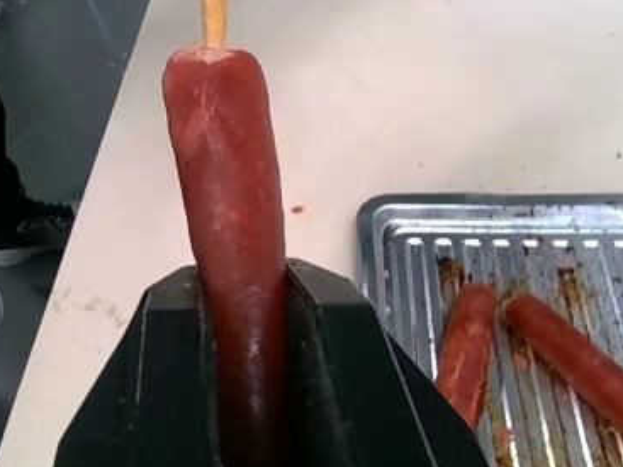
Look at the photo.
Range to the spot at (532, 272)?
Answer: Approx. 28.8 cm.
Give me the depth of the sausage located at (233, 204).
Answer: Approx. 8.8 cm.
What's the camera depth reading for the spot at (314, 185)?
Answer: Approx. 32.1 cm.
From the camera, how far is the spot at (450, 102)?
Answer: Approx. 35.8 cm.
Could you estimate how far the spot at (228, 63) is from the camera?
Answer: Approx. 9.3 cm.
